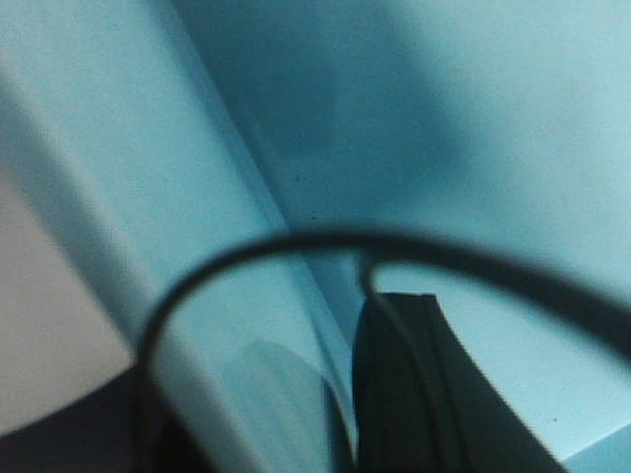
For the surface at (513, 464) and the surface at (626, 271), whose distance to the camera is larger? Answer in a sentence.
I'd go with the surface at (626, 271).

Tell me: the light blue box near (496, 103) or the surface at (539, 416), which is nearer the camera? Answer in a sentence.
It's the light blue box near (496, 103).

What's the distance between the light blue box near (496, 103) and the surface at (513, 464), in centimetres? No need to be exact. Tell me briefly.
Around 11 centimeters.

What's the range from the camera to the surface at (437, 312), in centimetres? No need to be exact. Tell me briefly.
Close to 10 centimeters.

Need the farther of the surface at (194, 295) and the surface at (582, 310) from the camera. Tell me briefly.
The surface at (582, 310), by depth.

Work out how far the surface at (582, 310) is from the surface at (626, 271). Report lengths in centimetres. No need to be exact. Tell me briefly.
Straight line: 2 centimeters.

